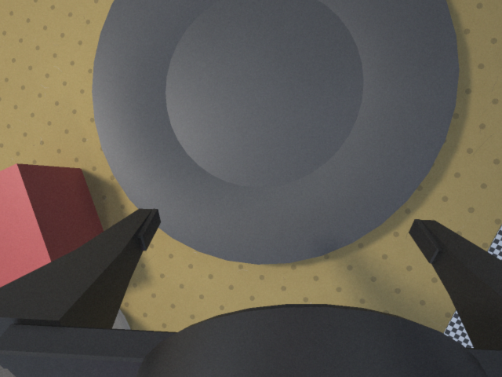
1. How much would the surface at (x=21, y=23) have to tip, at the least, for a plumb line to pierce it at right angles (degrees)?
0 degrees
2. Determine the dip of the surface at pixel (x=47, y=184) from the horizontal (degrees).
90 degrees
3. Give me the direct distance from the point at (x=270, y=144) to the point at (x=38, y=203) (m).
0.16 m
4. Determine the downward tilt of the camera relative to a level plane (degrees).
82 degrees
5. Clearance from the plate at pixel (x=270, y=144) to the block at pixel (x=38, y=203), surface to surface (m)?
0.03 m
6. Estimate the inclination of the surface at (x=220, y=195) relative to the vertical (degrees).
72 degrees
